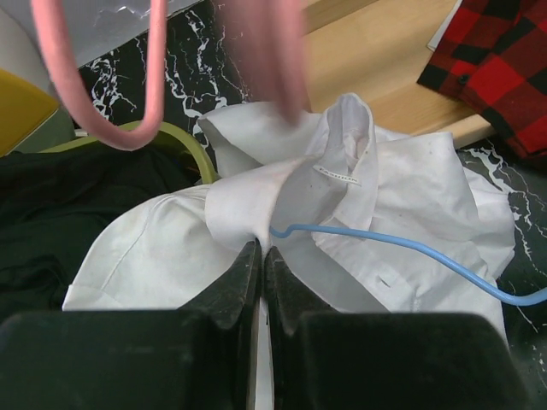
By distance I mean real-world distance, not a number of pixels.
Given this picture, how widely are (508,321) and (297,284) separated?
0.354m

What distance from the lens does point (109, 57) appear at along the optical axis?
540 mm

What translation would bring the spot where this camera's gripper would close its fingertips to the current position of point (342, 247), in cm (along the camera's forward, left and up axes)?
(12.2, -6.2, -1.3)

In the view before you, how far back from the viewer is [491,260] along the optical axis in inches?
12.53

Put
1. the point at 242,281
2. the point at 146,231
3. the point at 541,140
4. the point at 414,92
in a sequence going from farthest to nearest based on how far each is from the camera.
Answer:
1. the point at 414,92
2. the point at 541,140
3. the point at 146,231
4. the point at 242,281

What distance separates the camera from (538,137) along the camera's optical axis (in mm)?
323

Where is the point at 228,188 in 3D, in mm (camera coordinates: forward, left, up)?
(165, 19, 9)

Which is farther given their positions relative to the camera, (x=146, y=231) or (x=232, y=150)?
(x=232, y=150)

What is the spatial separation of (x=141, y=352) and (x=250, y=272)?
0.076m

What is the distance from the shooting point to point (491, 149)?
1.213ft

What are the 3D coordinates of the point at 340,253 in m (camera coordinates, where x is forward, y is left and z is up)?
(0.269, -0.059, -0.037)

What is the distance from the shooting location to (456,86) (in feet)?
1.231

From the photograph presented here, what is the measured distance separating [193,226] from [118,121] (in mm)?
404

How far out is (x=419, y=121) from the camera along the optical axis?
0.390m

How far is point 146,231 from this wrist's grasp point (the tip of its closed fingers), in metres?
0.084

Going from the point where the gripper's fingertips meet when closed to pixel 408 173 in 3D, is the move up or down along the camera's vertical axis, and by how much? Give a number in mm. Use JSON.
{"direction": "up", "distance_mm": 47}

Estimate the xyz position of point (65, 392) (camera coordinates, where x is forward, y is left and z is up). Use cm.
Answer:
(2.9, 1.8, -1.6)

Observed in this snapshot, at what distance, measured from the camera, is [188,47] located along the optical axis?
50.2 centimetres

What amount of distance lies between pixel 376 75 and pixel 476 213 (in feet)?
0.707

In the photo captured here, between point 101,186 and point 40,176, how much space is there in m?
0.052

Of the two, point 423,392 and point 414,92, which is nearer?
point 423,392

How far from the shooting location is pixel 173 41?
20.14 inches

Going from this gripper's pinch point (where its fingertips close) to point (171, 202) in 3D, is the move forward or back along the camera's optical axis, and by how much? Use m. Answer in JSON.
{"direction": "forward", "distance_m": 0.045}

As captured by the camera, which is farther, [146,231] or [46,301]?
[46,301]

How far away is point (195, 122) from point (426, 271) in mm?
356

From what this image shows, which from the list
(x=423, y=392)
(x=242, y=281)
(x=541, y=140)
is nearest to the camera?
(x=423, y=392)

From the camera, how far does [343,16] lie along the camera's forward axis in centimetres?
43.6
